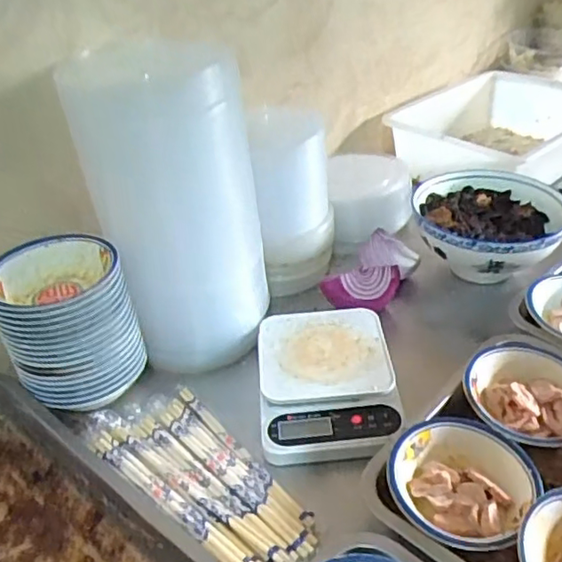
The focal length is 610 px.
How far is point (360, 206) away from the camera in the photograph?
871mm

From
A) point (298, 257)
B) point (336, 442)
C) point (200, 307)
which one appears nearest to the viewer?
point (336, 442)

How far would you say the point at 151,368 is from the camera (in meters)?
0.697

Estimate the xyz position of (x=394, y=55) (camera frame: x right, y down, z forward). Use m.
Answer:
(0.198, -0.393, 1.057)

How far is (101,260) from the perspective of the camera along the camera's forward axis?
63.4 centimetres

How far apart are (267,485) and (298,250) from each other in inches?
12.70

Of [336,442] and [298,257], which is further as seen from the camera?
[298,257]

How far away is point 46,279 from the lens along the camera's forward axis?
638 millimetres

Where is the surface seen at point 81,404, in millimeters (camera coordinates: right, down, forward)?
(-203, 126, 630)

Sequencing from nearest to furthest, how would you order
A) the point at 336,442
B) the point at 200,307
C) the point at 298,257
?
1. the point at 336,442
2. the point at 200,307
3. the point at 298,257

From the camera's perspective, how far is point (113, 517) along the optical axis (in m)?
0.526

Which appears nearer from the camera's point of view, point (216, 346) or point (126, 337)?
point (126, 337)

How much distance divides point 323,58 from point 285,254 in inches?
13.37

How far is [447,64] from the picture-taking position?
1.206 meters

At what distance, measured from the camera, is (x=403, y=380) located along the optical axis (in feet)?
2.200

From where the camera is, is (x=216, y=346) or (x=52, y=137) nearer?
(x=52, y=137)

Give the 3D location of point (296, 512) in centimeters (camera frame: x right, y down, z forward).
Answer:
(1.3, 20.5, 54.0)

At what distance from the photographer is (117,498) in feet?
1.705

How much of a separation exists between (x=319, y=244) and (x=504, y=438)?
13.80 inches

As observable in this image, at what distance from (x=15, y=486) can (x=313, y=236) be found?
1.436ft

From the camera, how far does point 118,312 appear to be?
2.010ft

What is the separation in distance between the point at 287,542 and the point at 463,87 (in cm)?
91.3

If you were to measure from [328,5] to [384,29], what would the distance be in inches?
5.95
